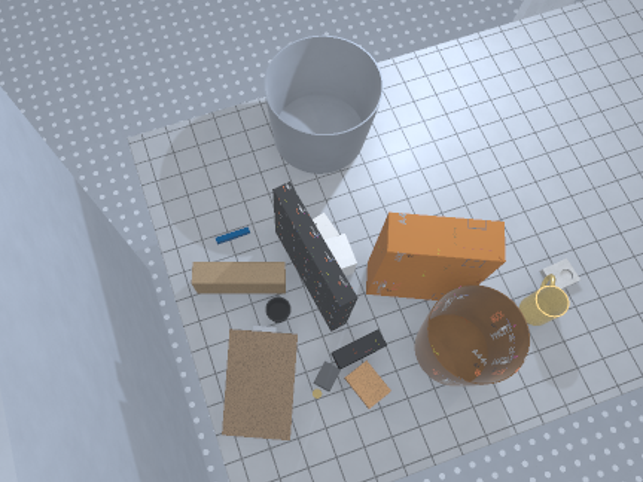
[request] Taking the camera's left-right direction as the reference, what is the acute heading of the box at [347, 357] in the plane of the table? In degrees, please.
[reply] 28 degrees.
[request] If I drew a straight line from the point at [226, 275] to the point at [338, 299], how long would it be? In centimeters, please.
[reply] 26.1 centimetres.
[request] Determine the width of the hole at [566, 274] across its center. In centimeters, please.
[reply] 2.7 centimetres.
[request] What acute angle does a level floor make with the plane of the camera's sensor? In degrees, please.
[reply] 23 degrees.
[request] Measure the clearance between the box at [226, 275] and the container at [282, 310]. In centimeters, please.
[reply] 1.4 centimetres.
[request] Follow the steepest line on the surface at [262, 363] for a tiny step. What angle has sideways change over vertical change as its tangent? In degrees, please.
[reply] 74 degrees.
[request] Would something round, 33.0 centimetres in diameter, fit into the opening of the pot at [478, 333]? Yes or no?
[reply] No.
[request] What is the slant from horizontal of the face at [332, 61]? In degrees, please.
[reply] 85 degrees.
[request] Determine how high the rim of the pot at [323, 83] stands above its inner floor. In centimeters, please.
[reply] 16.7 centimetres.
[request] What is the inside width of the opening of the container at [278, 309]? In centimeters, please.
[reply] 4.7 centimetres.
